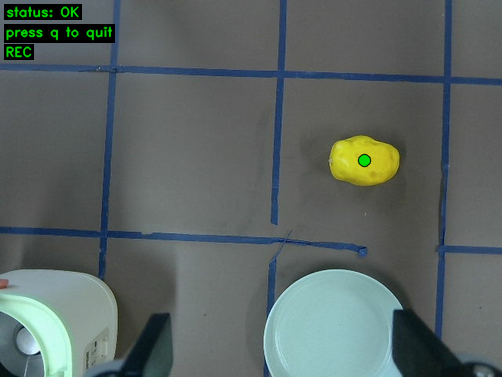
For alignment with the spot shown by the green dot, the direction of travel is right.
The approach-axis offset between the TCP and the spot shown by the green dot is 307 millimeters.
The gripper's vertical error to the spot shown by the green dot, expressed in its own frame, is 65 millimeters up.
